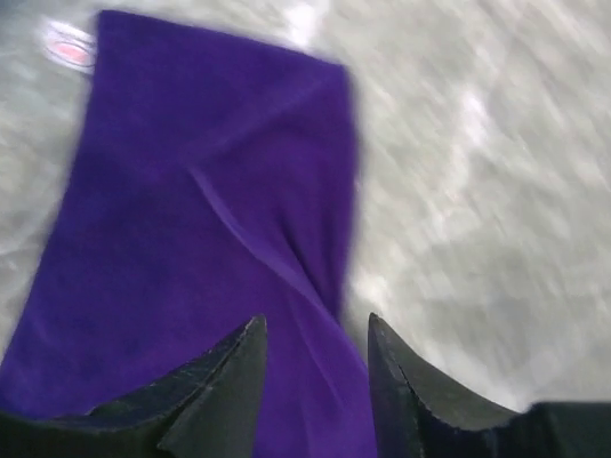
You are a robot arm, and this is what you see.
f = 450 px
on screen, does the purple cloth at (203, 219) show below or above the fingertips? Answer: above
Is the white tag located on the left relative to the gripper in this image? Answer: yes
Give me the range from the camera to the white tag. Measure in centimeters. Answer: 29.2 cm
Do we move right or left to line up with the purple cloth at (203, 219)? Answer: left
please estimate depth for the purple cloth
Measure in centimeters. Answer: 28.5 cm
